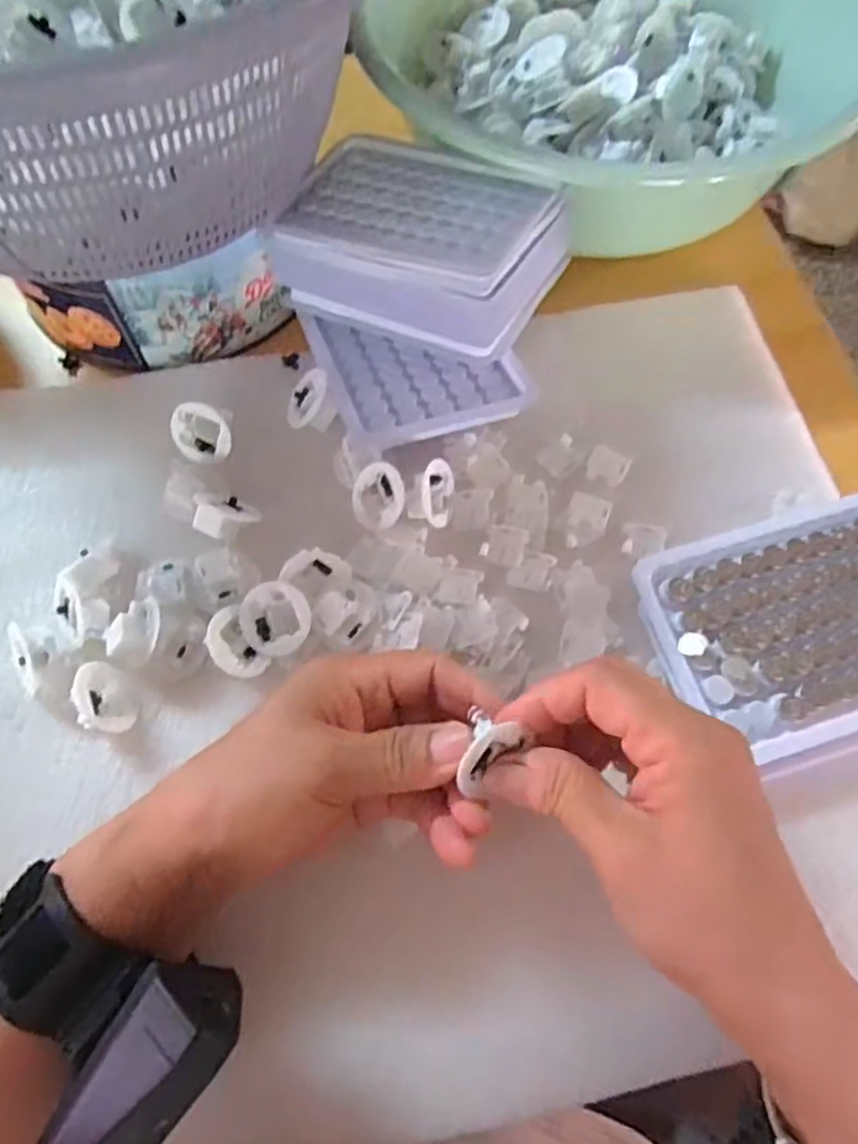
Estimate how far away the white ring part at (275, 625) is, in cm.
32.1
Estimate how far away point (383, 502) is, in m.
0.345
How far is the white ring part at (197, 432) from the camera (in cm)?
36.3
